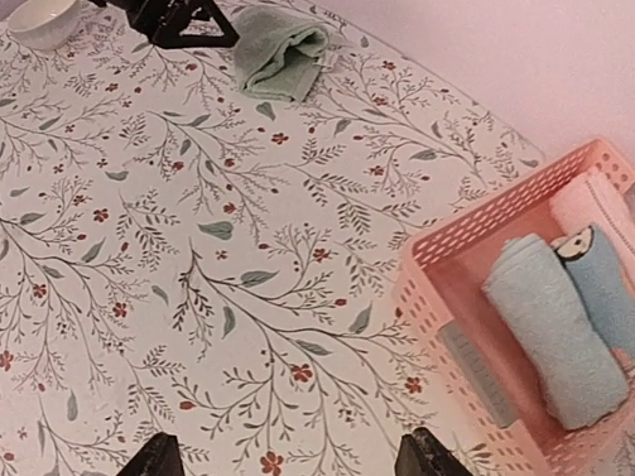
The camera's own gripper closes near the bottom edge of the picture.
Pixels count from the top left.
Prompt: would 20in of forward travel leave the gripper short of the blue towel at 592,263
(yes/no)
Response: no

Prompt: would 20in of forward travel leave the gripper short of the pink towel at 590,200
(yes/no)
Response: no

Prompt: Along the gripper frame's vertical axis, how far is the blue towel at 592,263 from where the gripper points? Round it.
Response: down 6cm

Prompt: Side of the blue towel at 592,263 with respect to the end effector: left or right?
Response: right

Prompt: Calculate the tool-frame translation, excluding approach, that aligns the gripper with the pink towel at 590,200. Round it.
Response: right 29cm, down 3cm

